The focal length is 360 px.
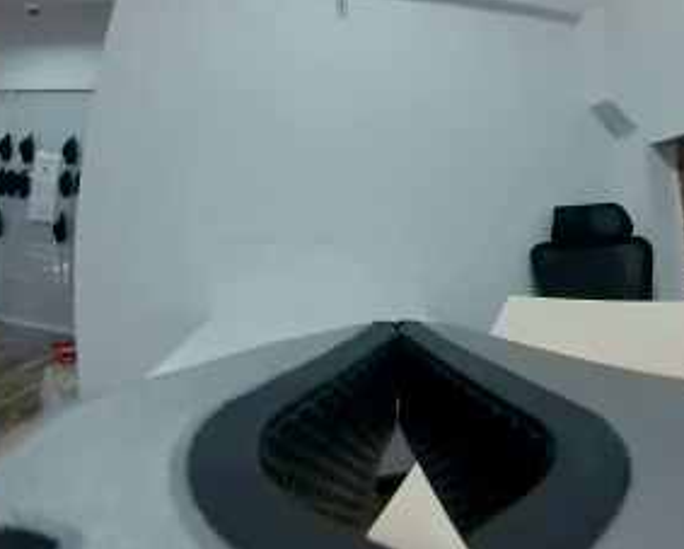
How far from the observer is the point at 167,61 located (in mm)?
1305

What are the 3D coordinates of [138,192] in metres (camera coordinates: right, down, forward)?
(-0.810, -0.281, 1.364)

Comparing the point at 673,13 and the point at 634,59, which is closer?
the point at 673,13

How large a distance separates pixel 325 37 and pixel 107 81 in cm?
97.3

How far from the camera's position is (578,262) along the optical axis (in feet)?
4.389

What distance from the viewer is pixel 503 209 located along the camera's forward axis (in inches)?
56.61

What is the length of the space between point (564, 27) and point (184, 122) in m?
1.905

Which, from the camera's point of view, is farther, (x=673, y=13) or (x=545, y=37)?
(x=545, y=37)

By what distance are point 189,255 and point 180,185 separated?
10.72 inches

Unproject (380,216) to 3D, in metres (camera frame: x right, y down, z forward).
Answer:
(0.149, -0.221, 1.416)

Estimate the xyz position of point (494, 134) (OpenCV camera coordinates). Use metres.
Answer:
(0.657, -0.578, 1.399)

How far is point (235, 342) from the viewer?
122.2 centimetres

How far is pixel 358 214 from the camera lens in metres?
1.410

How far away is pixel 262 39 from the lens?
130.9 centimetres

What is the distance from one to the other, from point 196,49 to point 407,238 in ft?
3.891

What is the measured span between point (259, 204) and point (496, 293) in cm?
102.0

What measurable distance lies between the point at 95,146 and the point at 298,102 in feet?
2.871

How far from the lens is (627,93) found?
1.271 metres

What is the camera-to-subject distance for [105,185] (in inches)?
53.30

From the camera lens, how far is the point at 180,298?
141.7cm

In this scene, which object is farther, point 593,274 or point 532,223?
point 532,223
